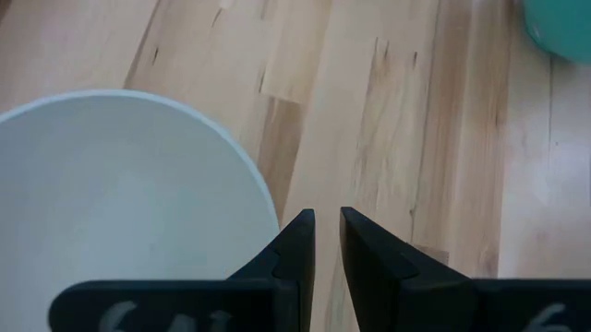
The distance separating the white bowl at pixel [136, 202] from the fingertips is 129 millimeters.
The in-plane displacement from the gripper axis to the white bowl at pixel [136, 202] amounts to 108 millimeters to the left and 25 millimeters down.
